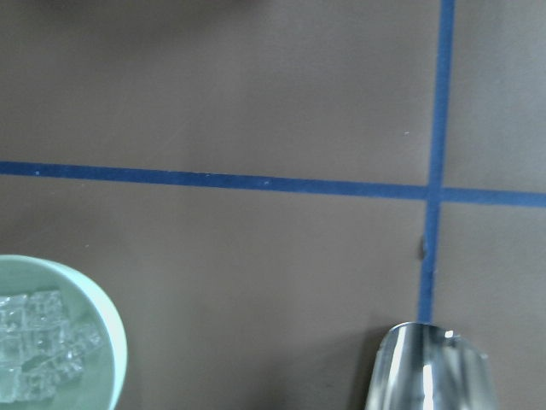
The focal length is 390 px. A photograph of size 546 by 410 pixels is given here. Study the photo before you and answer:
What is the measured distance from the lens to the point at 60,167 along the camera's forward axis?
29.2 centimetres

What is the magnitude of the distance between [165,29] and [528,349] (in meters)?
0.346

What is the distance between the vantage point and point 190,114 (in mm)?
289

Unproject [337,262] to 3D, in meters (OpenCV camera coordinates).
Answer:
(0.045, 0.042, 0.281)

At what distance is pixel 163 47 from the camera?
0.291 m

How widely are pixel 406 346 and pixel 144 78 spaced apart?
0.264 meters

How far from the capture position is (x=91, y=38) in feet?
0.964

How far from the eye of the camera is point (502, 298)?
0.905ft

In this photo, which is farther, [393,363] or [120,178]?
[120,178]

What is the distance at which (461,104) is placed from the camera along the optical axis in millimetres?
281

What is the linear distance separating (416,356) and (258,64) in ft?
0.757

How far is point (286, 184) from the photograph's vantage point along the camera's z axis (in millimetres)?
284

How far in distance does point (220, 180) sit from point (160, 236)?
0.195 ft

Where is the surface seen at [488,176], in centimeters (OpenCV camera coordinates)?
(15.2, -1.9, 27.9)

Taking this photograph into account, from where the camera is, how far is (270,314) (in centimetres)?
28.2

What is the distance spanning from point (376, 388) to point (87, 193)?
0.799 feet

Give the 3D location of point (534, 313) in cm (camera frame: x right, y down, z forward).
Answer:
(18.2, 7.7, 27.5)

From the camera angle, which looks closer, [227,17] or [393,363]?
[393,363]

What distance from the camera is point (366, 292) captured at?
0.279 metres

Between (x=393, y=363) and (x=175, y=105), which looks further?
(x=175, y=105)

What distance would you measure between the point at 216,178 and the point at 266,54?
98 mm
